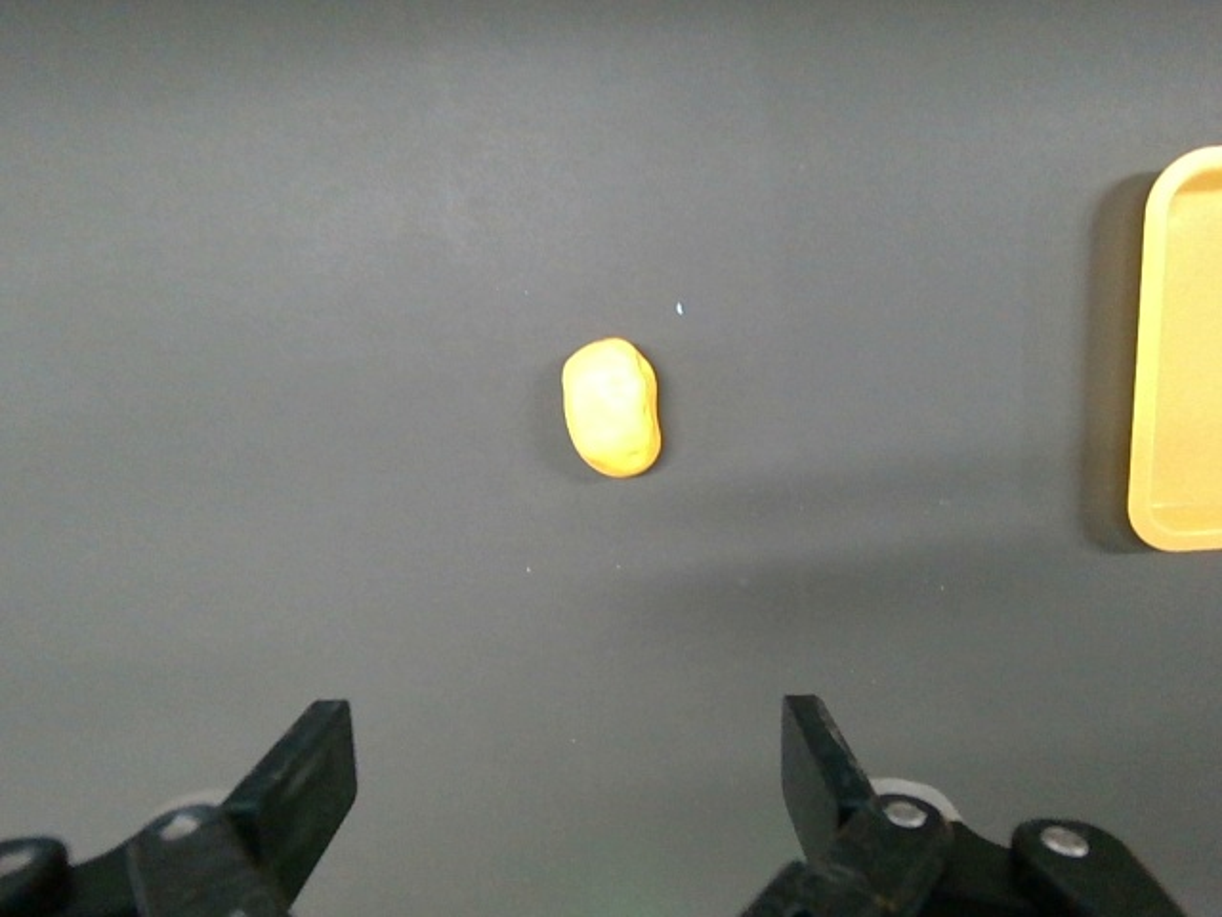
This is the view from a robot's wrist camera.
**Question:** Length of the potato?
A. 9.3 cm B. 16.2 cm
**Answer:** A

**Question:** Measured side to side, is the potato larger than 9.8 cm?
A. No B. Yes
**Answer:** A

**Question:** What's the 3D distance the tray seen at [1175, 363] to the potato seen at [611, 407]?
A. 38.6 cm B. 82.6 cm C. 18.0 cm
**Answer:** A

**Question:** Estimate the camera's range to the tray.
A. 50.0 cm B. 80.4 cm C. 31.0 cm
**Answer:** A

